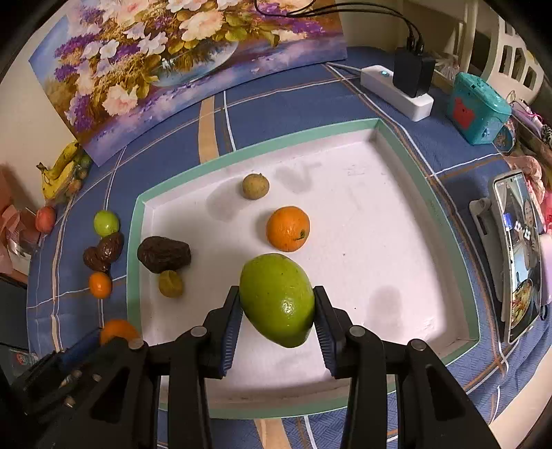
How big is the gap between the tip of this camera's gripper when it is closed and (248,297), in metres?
0.033

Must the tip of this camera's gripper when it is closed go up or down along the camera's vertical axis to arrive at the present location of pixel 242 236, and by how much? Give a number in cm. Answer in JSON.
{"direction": "up", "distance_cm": 3.7}

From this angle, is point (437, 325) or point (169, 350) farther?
point (437, 325)

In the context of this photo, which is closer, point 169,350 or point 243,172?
point 169,350

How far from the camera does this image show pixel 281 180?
0.666 ft

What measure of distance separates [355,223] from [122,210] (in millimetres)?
300

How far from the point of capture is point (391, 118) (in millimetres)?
207

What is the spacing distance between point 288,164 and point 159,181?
170 millimetres

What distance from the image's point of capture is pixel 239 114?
25.6 cm

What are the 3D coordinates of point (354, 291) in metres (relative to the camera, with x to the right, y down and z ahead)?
(0.062, 0.042, 0.152)

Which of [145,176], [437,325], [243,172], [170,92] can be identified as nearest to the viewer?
[437,325]

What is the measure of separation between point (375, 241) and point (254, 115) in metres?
0.218

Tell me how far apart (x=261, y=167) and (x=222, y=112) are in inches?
5.59

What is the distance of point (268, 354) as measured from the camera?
14.8 cm

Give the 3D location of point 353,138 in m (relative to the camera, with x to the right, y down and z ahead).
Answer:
(0.083, -0.104, 0.195)

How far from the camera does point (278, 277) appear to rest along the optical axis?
3.92 inches

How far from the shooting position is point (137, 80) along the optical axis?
0.779ft

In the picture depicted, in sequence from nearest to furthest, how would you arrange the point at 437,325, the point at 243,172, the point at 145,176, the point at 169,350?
the point at 169,350, the point at 437,325, the point at 243,172, the point at 145,176

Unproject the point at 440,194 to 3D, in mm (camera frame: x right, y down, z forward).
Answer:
(165, -42, 160)

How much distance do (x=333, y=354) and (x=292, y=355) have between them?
0.090 meters

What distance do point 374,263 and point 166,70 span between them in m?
0.418

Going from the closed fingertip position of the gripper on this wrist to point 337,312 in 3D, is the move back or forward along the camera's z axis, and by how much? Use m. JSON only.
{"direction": "back", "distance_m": 0.041}

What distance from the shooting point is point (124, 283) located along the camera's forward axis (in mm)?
205

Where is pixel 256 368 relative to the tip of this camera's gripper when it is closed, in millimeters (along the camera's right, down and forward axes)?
(-16, 68, 16)

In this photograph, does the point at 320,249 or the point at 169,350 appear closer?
the point at 169,350

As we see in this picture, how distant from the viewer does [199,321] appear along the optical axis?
0.555ft

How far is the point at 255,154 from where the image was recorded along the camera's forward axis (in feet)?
0.657
